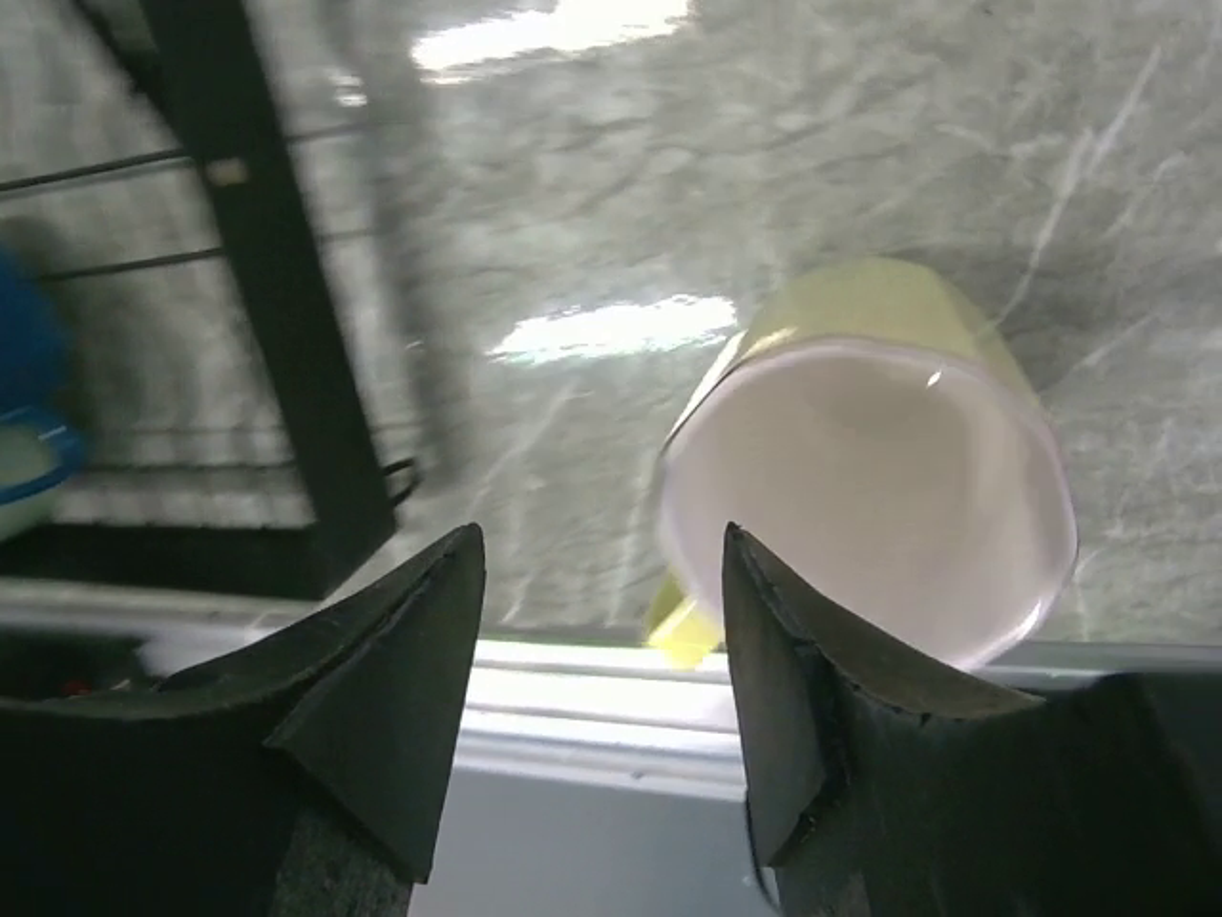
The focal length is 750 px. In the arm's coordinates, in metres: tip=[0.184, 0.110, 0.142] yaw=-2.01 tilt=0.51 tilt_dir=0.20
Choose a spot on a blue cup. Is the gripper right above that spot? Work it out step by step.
Blue cup: pixel (31, 335)
Going straight down, the gripper lands at: (737, 344)
Error right in the image ≈ -0.313 m
Error up in the image ≈ -0.019 m
Image right, in the arm's axes = (cos(yaw), sin(yaw)) = (cos(-2.01), sin(-2.01)) = (-0.425, -0.905)
Image up, in the arm's axes = (-sin(yaw), cos(yaw)) = (0.905, -0.425)
Move = error right · image right + error up · image up = -0.313 · (-0.425, -0.905) + (-0.019) · (0.905, -0.425) = (0.116, 0.291) m
Goal = tip + move = (0.184, 0.110) + (0.116, 0.291) = (0.300, 0.401) m
Distance to move = √(0.116² + 0.291²) = 0.313 m
Lined up (within 0.02 m)? 0.313 ≥ 0.02, so no
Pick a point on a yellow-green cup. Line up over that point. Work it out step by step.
Yellow-green cup: pixel (867, 430)
Going straight down, the gripper lands at: (737, 344)
Error right in the image ≈ 0.048 m
Error up in the image ≈ -0.022 m
Image right, in the arm's axes = (cos(yaw), sin(yaw)) = (cos(-2.01), sin(-2.01)) = (-0.425, -0.905)
Image up, in the arm's axes = (-sin(yaw), cos(yaw)) = (0.905, -0.425)
Move = error right · image right + error up · image up = 0.048 · (-0.425, -0.905) + (-0.022) · (0.905, -0.425) = (-0.040, -0.034) m
Goal = tip + move = (0.184, 0.110) + (-0.040, -0.034) = (0.144, 0.076) m
Distance to move = √((-0.040)² + (-0.034)²) = 0.052 m
Lined up already (within 0.02 m)? 0.052 ≥ 0.02, so no
